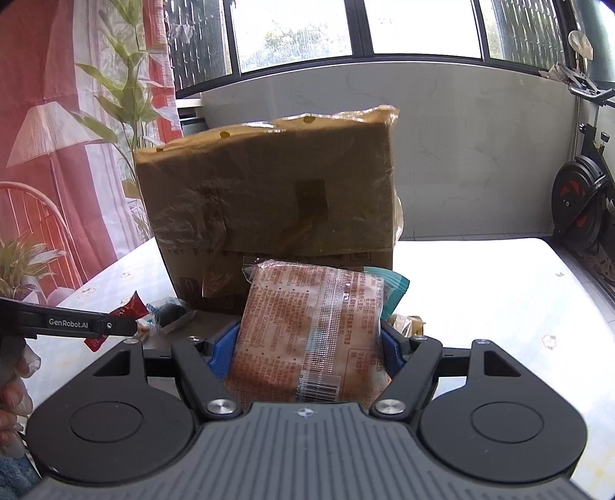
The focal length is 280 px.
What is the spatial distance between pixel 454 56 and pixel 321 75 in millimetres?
788

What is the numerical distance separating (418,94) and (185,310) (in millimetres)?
1427

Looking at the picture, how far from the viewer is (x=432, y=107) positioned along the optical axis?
1.230 metres

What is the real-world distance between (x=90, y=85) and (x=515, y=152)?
188.3 cm

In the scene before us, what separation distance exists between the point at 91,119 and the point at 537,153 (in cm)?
201.1

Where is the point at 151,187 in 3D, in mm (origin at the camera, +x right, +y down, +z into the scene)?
(-183, -79, 301)

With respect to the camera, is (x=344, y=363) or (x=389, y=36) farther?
(x=389, y=36)

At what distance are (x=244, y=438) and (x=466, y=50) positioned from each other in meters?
1.858

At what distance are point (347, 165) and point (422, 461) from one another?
22.0 cm

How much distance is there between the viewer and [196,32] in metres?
1.347

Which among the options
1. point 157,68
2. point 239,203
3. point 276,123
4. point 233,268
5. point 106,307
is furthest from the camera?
point 157,68

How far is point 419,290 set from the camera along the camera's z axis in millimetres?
351

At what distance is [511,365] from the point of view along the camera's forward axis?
0.065m

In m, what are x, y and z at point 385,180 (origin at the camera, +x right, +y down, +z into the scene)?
(0.066, -0.061, 0.227)

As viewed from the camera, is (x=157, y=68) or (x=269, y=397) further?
(x=157, y=68)

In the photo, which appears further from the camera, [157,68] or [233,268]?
[157,68]

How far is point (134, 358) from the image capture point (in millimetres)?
72

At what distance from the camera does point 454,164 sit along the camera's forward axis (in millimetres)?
1346

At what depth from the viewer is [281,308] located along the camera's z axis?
0.128 meters

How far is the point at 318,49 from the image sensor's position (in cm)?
130.1

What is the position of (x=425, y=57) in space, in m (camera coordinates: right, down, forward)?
(0.656, -1.078, 1.203)

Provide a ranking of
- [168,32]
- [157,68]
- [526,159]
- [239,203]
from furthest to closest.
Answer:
[526,159], [168,32], [157,68], [239,203]

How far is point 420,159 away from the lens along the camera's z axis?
1.373 metres
